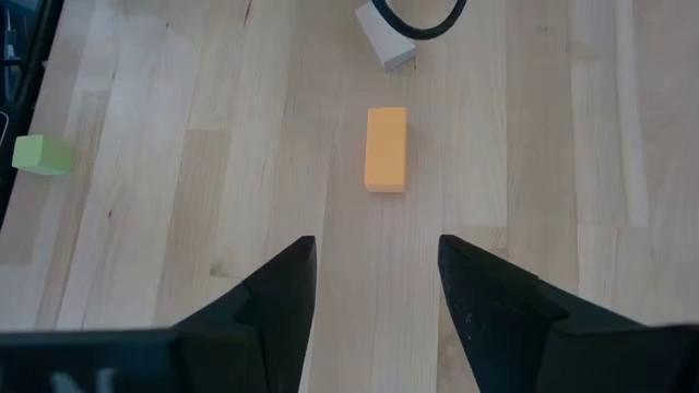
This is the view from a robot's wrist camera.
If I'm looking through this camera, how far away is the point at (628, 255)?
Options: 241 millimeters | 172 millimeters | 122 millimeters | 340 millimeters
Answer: 241 millimeters
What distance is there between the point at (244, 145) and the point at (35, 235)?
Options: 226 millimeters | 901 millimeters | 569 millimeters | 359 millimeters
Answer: 226 millimeters
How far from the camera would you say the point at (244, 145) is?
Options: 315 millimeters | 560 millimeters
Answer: 315 millimeters
